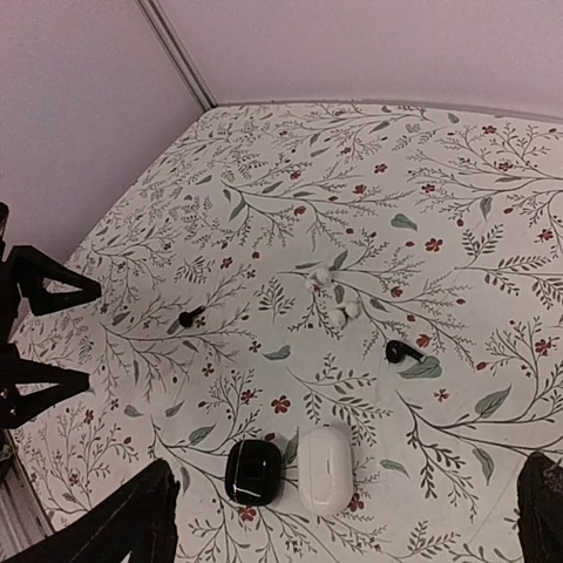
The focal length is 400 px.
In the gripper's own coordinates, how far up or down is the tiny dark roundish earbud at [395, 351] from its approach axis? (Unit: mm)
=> It's 95 millimetres down in the gripper's frame.
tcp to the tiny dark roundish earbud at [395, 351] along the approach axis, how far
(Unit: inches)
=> 7.6 inches ahead.
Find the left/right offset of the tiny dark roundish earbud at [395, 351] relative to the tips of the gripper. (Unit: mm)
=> That's 42 millimetres right.
